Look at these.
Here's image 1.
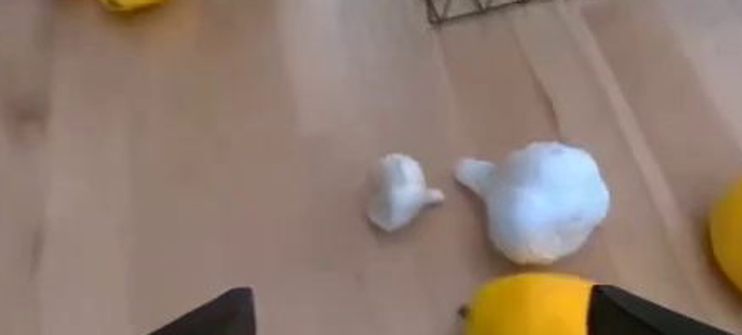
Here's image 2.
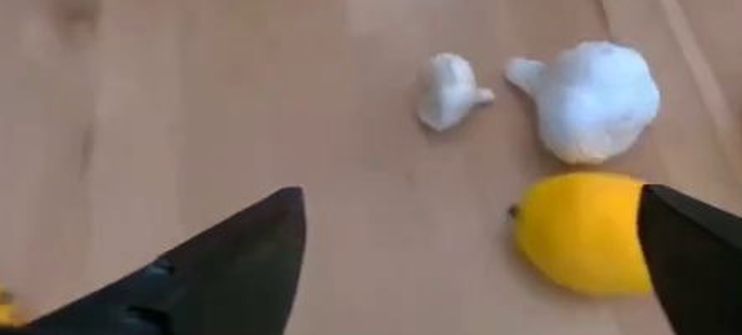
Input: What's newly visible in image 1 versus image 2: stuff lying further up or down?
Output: Up
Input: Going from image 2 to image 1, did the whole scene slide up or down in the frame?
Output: Down
